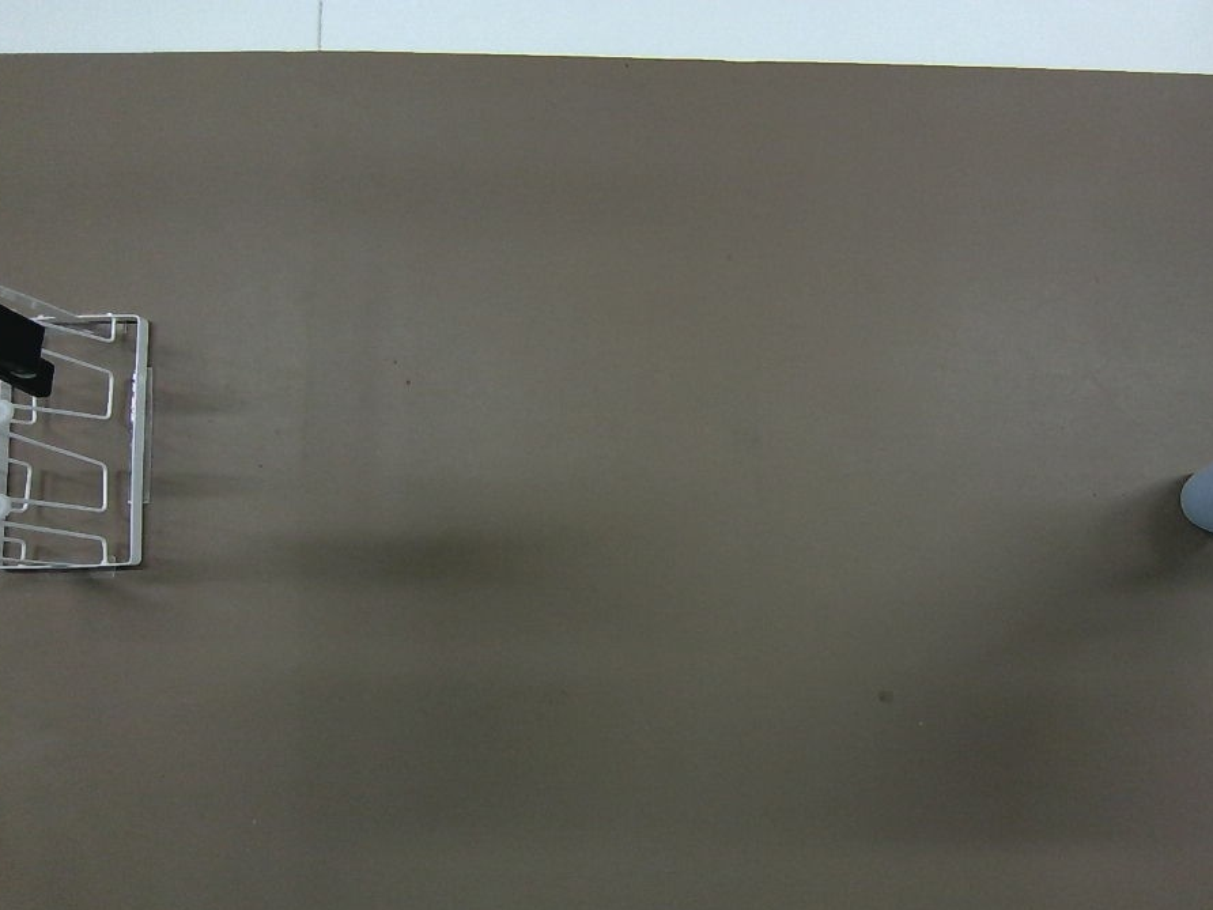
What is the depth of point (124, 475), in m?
0.849
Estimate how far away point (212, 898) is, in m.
0.810
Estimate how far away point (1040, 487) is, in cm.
85.1
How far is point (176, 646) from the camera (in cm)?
83.6
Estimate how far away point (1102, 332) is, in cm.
87.0
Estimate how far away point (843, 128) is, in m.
0.882
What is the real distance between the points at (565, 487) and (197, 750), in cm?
39.7
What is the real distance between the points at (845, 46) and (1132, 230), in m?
0.324
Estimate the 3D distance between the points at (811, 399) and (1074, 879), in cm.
48.9
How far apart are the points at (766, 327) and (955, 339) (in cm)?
17.7
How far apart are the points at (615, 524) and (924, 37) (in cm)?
55.1
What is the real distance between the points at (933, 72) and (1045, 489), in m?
0.411
